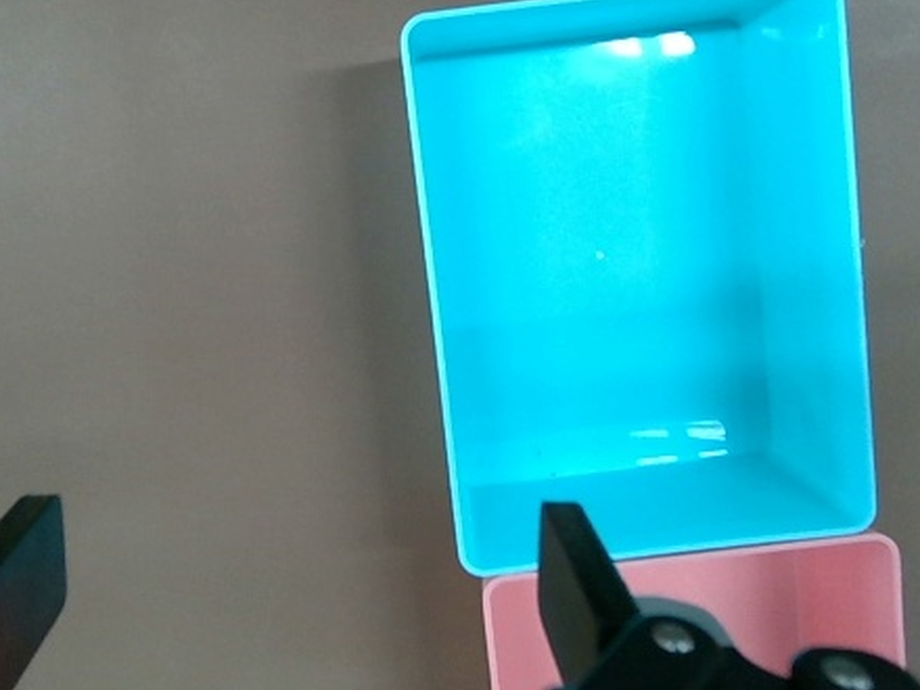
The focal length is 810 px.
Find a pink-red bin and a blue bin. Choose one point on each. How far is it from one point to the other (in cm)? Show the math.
Pink-red bin: pixel (766, 603), depth: about 55.8 cm
Blue bin: pixel (617, 3), depth: about 42.6 cm
Difference in the image plane: about 40.8 cm
Depth difference = 55.8 - 42.6 = 13.2 cm
Straight-line distance = sqrt(difference in the image plane^2 + depth difference^2) = sqrt(40.8^2 + 13.2^2) = 42.9 cm
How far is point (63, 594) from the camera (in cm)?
14.9
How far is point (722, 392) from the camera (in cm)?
54.1
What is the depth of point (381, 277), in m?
0.549
